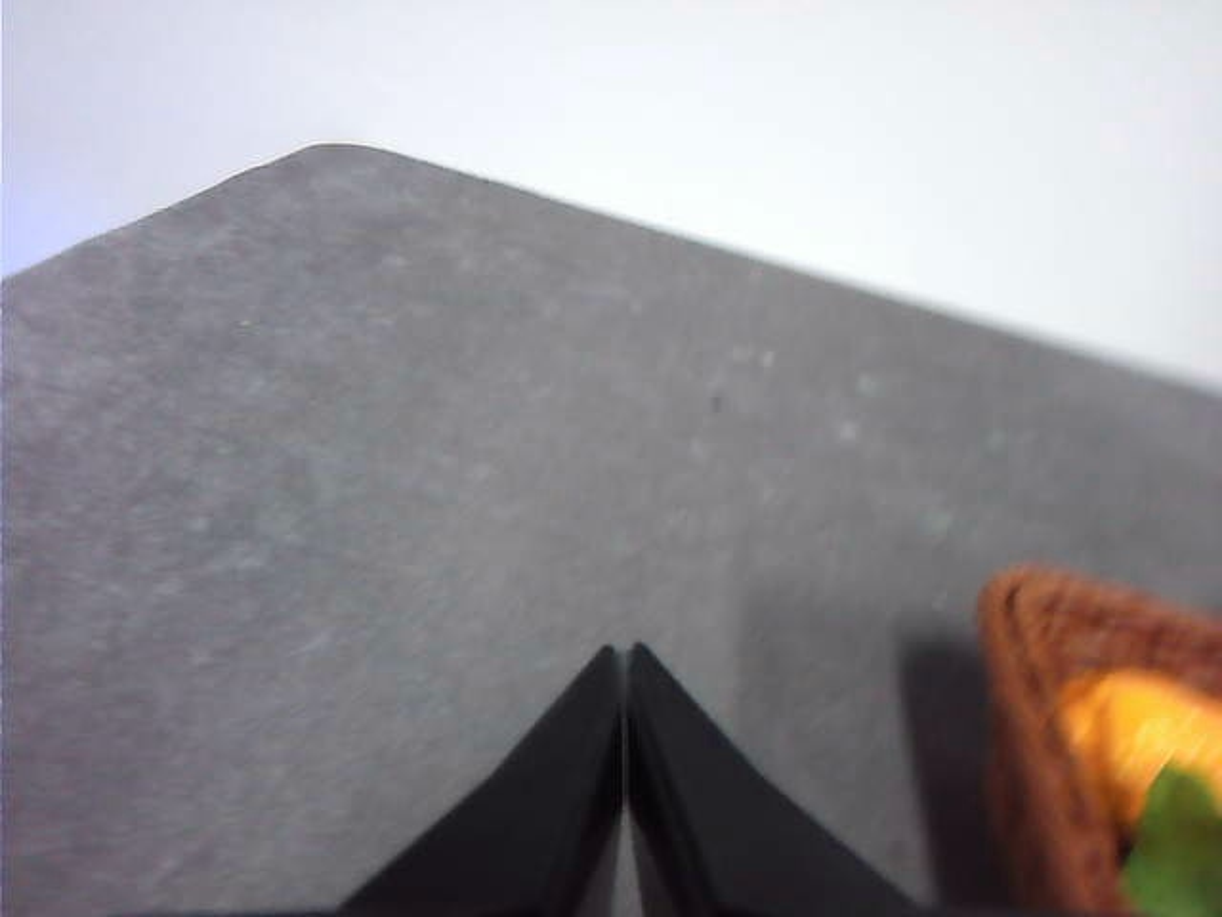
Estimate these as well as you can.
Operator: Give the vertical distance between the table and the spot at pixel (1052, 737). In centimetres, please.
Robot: 6.6 cm
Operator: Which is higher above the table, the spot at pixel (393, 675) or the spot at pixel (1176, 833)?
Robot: the spot at pixel (1176, 833)
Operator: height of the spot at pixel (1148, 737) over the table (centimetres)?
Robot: 5.9 cm
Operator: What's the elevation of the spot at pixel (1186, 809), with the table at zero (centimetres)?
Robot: 6.7 cm
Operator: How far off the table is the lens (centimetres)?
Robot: 21.7 cm
